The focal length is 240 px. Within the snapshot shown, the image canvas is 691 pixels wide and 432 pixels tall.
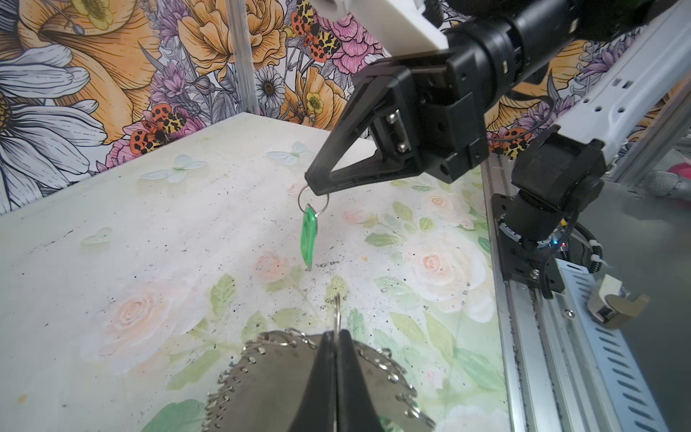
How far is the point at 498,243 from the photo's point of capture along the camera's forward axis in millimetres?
378

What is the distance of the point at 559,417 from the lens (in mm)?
222

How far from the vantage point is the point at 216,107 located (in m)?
0.744

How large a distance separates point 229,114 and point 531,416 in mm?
910

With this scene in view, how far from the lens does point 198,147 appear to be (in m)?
0.581

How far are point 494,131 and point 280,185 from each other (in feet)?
1.820

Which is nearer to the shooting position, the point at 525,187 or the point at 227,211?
the point at 525,187

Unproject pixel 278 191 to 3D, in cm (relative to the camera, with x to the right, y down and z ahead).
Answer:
(-11.2, -3.0, 46.2)

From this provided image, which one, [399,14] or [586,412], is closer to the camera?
[399,14]

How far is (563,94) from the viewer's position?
0.534m

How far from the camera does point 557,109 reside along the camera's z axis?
55.1cm

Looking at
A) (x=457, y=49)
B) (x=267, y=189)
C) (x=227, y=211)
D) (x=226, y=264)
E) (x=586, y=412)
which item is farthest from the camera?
(x=267, y=189)

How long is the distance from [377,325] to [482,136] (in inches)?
8.32

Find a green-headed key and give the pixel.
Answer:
[310,235]

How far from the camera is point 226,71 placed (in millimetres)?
741

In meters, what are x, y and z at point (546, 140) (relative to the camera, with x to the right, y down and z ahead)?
(0.278, -0.083, 0.321)

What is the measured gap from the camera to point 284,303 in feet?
0.940

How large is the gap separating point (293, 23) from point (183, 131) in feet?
1.344
